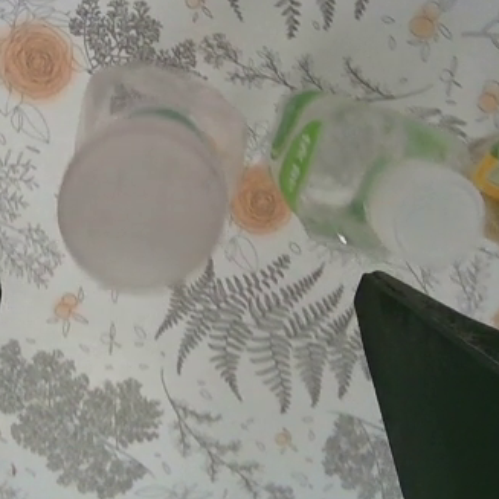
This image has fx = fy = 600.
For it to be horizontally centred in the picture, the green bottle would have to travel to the left.
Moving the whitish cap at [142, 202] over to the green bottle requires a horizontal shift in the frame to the right.
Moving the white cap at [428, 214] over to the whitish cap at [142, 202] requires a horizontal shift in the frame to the left.
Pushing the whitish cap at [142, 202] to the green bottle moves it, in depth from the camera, farther
